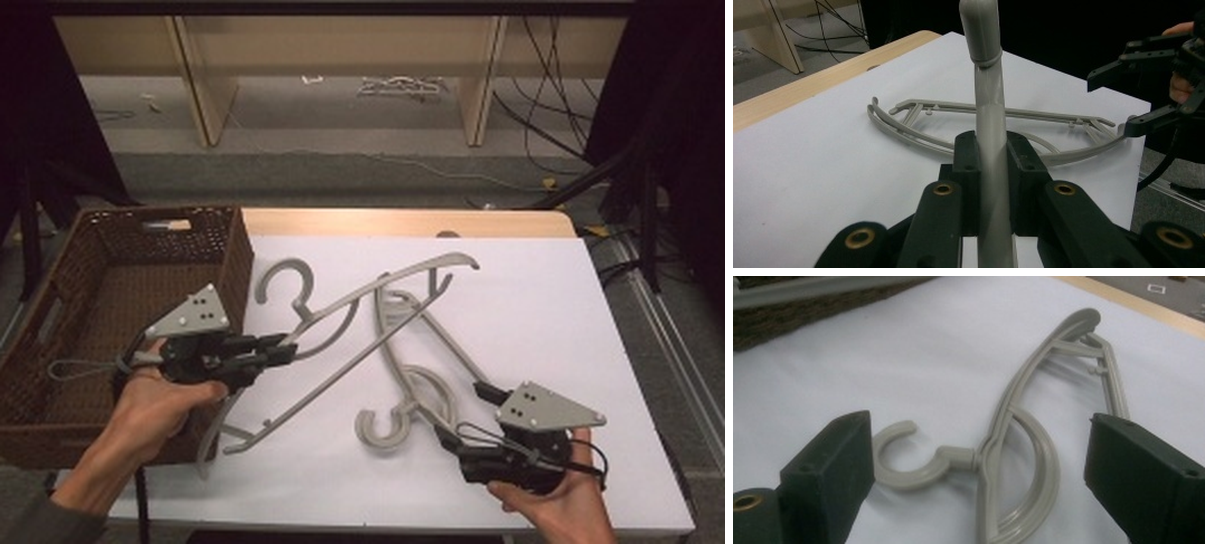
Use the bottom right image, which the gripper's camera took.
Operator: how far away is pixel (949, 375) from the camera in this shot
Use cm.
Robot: 31.6 centimeters
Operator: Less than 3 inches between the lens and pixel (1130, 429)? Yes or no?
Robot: no
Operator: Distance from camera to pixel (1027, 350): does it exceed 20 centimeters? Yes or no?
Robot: yes
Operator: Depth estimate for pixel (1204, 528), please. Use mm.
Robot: 71 millimeters
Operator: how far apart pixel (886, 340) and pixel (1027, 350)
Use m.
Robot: 0.156 meters
